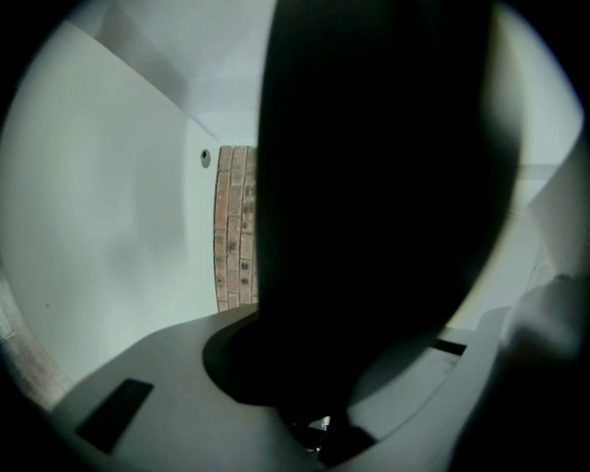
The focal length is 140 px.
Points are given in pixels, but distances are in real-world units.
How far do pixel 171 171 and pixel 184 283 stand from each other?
40.2 centimetres

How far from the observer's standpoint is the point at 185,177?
38.3 centimetres

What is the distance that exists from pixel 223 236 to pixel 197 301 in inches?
13.17

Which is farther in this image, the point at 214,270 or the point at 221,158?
the point at 214,270

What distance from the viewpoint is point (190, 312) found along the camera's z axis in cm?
47.1

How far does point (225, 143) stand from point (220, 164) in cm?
10.1

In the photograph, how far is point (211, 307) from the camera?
655 millimetres

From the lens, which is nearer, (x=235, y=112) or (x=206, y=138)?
(x=235, y=112)

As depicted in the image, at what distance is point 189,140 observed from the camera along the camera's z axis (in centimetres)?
34.7

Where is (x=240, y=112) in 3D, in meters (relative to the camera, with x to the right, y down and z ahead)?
(-0.182, -0.403, 0.348)

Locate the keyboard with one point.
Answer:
[369,185]

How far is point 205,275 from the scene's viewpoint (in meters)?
0.592

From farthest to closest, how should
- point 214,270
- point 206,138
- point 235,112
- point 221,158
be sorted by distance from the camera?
point 214,270 > point 221,158 > point 206,138 > point 235,112

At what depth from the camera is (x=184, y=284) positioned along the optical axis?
1.459 ft

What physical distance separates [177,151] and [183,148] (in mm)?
32

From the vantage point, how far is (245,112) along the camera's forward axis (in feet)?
1.137

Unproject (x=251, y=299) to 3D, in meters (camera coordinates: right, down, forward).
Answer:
(-0.254, 0.354, 0.733)

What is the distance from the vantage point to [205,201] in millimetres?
528
